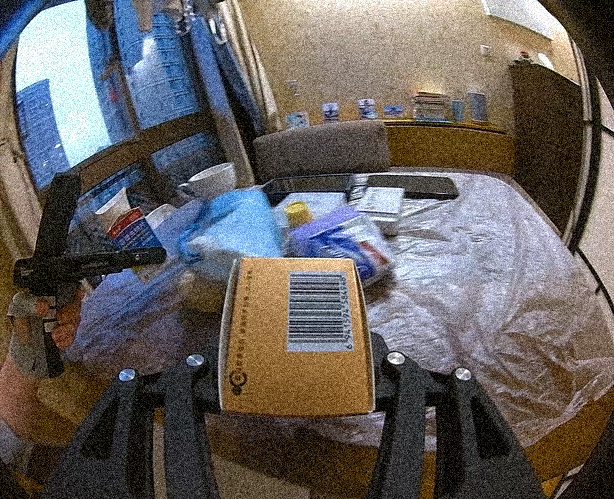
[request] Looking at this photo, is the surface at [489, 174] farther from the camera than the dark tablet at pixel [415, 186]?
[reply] yes
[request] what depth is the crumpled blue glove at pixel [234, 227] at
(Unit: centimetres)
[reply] approximately 18.5 cm
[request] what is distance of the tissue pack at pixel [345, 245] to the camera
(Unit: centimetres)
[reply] approximately 18.4 cm
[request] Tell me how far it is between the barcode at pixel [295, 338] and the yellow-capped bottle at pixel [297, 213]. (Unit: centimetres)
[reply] approximately 18.0 cm
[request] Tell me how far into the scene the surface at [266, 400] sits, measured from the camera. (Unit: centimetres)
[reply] approximately 6.3 cm
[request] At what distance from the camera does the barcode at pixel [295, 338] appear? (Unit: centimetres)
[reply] approximately 7.4 cm
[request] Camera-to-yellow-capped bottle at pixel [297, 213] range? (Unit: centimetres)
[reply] approximately 23.9 cm
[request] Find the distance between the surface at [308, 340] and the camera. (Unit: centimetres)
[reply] approximately 7.4 cm
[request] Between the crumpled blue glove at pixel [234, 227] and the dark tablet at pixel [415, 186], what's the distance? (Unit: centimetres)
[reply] approximately 25.6 cm
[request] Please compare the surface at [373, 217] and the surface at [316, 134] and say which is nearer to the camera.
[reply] the surface at [373, 217]
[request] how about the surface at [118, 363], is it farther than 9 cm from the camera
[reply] yes
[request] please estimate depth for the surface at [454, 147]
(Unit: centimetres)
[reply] approximately 113.2 cm
